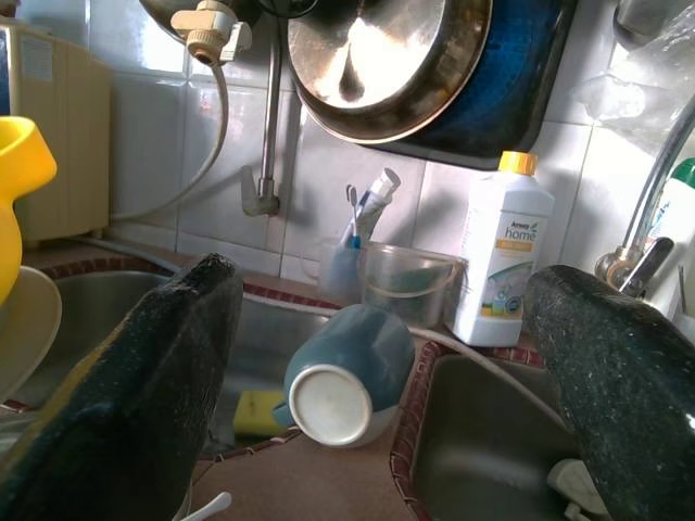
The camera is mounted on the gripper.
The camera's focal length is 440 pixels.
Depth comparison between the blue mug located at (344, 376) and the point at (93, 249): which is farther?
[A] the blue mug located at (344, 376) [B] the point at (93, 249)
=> [B] the point at (93, 249)
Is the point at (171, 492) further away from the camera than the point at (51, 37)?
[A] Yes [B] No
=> [B] No
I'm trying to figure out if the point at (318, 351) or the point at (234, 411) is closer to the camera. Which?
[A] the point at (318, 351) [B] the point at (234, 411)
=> [A] the point at (318, 351)
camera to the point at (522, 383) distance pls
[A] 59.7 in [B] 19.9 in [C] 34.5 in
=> [B] 19.9 in
